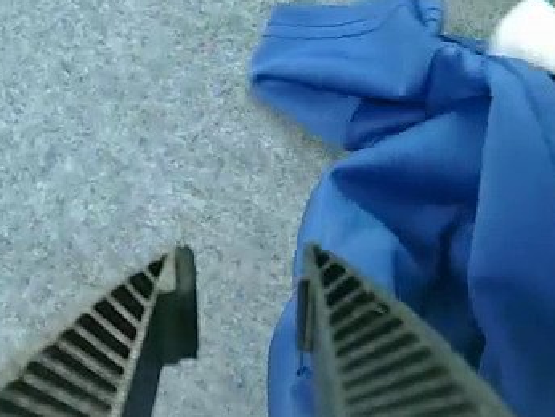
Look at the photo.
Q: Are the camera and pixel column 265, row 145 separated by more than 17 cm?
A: Yes.
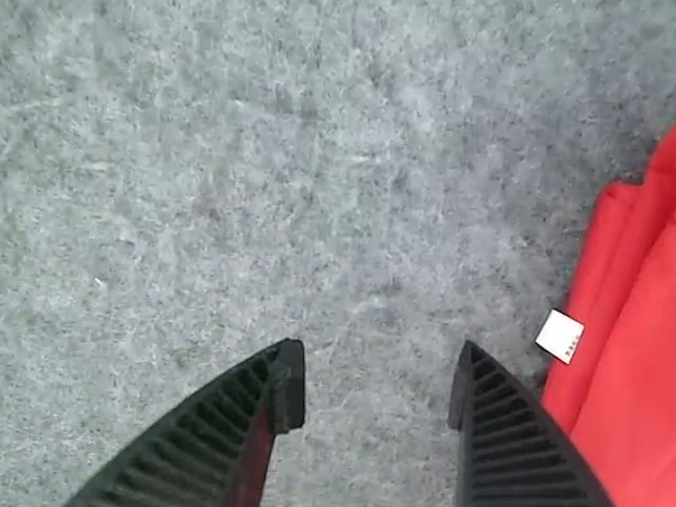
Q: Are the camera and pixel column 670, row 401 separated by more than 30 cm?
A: No.
